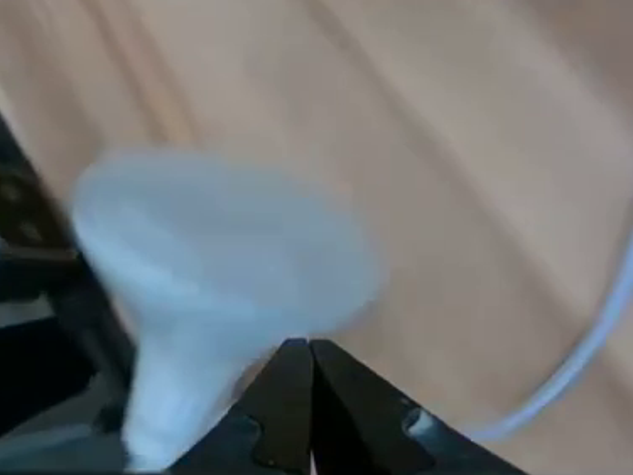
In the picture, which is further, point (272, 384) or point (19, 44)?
point (19, 44)

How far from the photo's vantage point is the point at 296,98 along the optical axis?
20.7 centimetres

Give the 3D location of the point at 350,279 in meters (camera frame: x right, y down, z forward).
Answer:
(0.011, 0.015, 0.195)

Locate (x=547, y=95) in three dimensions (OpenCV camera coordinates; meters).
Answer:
(0.077, -0.048, 0.194)

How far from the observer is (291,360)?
3.56 inches

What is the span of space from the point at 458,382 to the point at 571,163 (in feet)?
0.27

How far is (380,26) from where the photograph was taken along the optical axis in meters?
0.20

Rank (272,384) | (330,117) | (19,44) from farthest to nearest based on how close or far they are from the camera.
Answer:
(19,44)
(330,117)
(272,384)

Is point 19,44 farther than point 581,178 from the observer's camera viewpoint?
Yes

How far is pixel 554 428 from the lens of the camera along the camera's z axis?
182mm

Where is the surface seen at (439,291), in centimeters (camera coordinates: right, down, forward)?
(4.2, 1.9, 19.2)

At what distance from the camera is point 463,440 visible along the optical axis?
0.218 feet

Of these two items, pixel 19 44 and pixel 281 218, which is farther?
pixel 19 44

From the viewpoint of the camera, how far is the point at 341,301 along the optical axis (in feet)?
0.64

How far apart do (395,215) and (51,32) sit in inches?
6.56

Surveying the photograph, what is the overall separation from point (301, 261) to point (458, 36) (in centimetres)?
9.7

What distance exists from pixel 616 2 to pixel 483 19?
0.04 meters

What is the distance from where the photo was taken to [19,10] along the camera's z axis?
23.1 centimetres

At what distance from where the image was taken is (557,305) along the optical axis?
0.610 ft

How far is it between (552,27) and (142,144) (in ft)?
0.51

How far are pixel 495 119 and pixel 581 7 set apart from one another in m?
0.05

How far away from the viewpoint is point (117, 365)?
0.21 metres

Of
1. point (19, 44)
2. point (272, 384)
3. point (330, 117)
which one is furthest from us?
point (19, 44)
